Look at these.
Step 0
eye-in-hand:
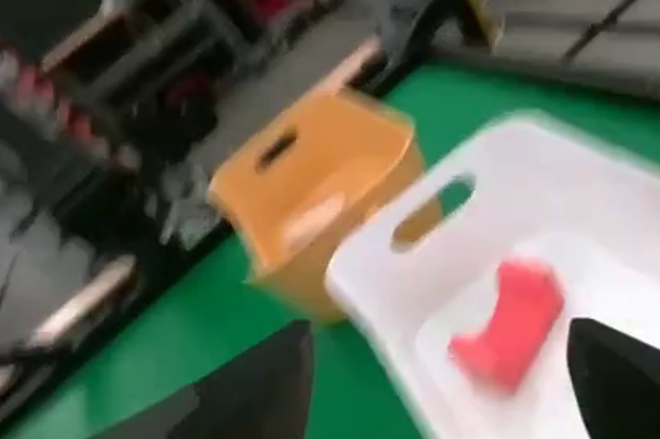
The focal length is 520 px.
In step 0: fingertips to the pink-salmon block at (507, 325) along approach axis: 14.2 centimetres
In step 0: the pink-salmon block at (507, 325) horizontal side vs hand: Right
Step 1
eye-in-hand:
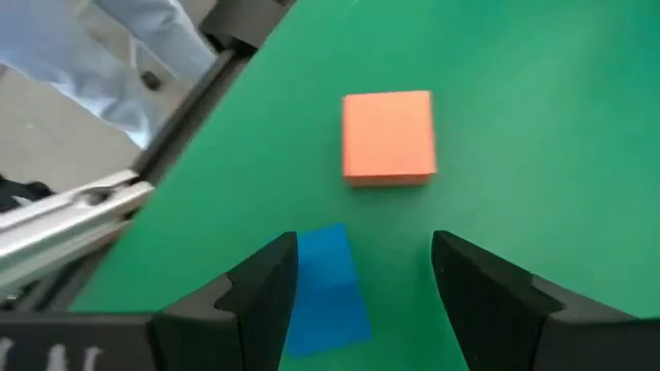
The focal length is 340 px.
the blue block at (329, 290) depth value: 11.5 centimetres
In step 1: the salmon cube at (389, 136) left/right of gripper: Right
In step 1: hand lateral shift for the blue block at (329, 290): Left by 1.1 centimetres
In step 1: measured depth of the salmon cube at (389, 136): 11.9 centimetres
